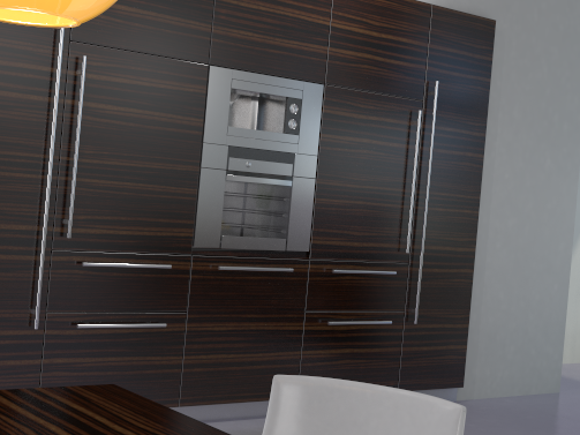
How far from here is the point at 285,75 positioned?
18.5ft

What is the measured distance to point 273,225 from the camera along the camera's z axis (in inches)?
223

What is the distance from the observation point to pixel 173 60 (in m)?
5.18

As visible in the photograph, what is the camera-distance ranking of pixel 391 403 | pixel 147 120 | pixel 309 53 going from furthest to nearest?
1. pixel 309 53
2. pixel 147 120
3. pixel 391 403

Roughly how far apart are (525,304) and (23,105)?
3942mm

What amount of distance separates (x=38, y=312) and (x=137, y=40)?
1413 millimetres

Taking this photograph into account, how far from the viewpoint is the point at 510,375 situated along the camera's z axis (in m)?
7.12

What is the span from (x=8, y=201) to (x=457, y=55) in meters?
3.10

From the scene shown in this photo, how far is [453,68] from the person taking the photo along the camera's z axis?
646cm

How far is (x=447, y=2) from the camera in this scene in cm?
647

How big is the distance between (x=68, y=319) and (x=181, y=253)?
27.6 inches

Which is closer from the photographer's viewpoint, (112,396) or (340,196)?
(112,396)

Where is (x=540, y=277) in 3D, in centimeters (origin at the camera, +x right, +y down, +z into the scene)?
(175, 42, 725)

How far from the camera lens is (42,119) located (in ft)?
15.6

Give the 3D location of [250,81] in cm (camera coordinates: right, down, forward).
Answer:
(-21, -73, 549)

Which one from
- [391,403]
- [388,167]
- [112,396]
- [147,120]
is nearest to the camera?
[112,396]

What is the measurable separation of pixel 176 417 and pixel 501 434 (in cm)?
408

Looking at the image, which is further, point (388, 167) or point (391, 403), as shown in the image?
point (388, 167)

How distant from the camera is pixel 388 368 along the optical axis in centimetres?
630

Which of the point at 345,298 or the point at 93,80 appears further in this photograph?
the point at 345,298

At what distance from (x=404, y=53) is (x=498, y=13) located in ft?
3.21

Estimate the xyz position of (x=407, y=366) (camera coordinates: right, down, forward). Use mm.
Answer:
(727, 921, 6401)

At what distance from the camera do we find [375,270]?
243 inches
